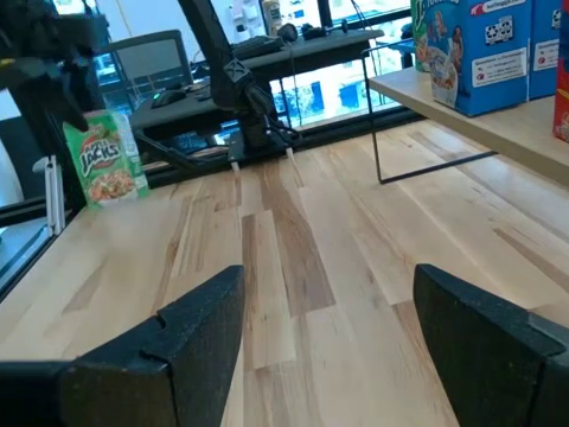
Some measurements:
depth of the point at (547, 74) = 26.0cm
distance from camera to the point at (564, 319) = 27.7cm
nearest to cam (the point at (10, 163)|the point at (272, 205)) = the point at (272, 205)
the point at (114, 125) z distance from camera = 51.9cm
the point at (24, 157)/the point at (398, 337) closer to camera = the point at (398, 337)
